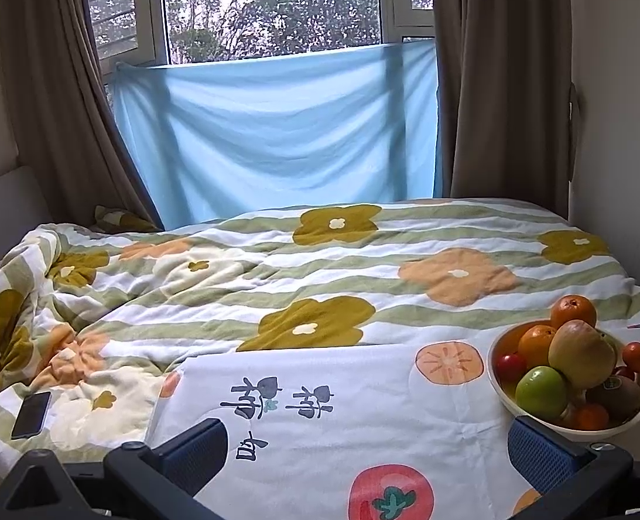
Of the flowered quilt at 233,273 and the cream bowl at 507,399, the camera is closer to the cream bowl.
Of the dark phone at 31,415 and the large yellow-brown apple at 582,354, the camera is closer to the large yellow-brown apple.
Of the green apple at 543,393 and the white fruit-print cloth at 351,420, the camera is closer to the green apple.
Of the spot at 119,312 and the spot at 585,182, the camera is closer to the spot at 119,312.
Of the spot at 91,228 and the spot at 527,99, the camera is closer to the spot at 527,99.
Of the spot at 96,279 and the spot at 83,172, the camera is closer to the spot at 96,279.
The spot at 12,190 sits 135 cm from the camera.
